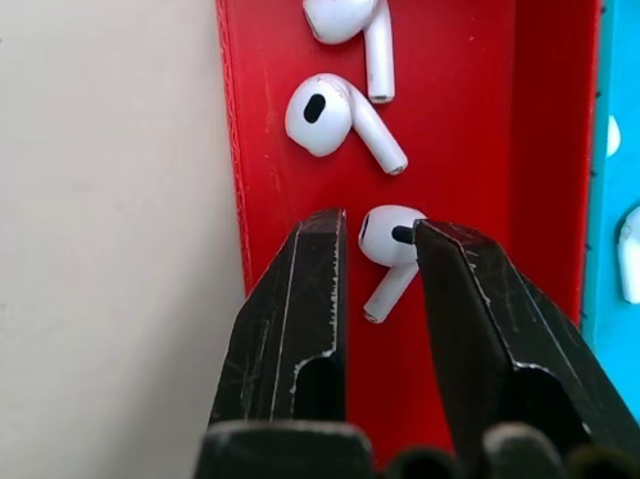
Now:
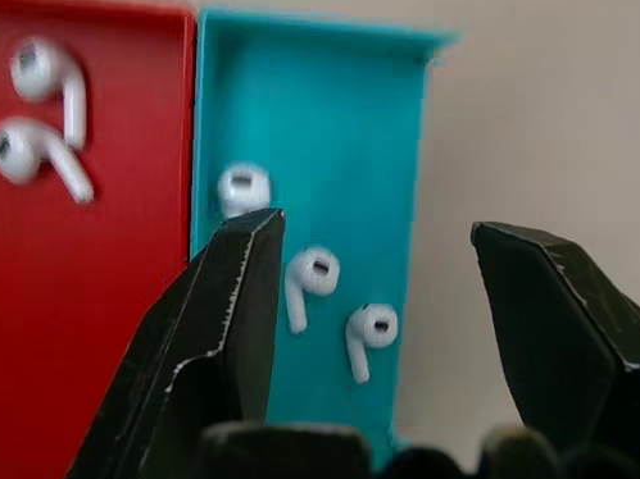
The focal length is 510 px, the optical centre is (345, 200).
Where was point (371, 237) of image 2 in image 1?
out of view
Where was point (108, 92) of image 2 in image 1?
[418, 26]
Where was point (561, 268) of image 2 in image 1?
on the gripper
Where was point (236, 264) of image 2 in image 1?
on the gripper
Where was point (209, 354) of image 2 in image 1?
on the gripper
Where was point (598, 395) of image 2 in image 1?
on the gripper
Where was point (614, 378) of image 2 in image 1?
on the gripper
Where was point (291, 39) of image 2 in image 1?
out of view
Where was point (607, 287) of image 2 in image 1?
on the gripper
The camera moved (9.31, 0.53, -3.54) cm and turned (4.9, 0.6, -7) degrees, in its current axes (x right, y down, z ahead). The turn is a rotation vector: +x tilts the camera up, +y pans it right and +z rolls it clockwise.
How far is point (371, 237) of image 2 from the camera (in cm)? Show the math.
Match in image 1: out of view, so can't triangulate
Depth by eye ≈ 17.7 cm
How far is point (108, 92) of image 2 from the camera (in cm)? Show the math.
Match in image 1: (418, 26)
Lens distortion: small
With the camera's turn undone = (418, 26) rotated by (-4.9, -0.6, 7) degrees = (428, 83)
Shift in x = 428 - 108 = 320 px
Pixels from centre = 428 - 345 = 83 px
Depth = (focal length · move right - pixels from centre · move ahead) / shift = (510 · 9.31 - 83 · (-3.54)) / 320 = (4748.1 - (-293.82)) / 320 = 5041.92 / 320 = 15.8 cm
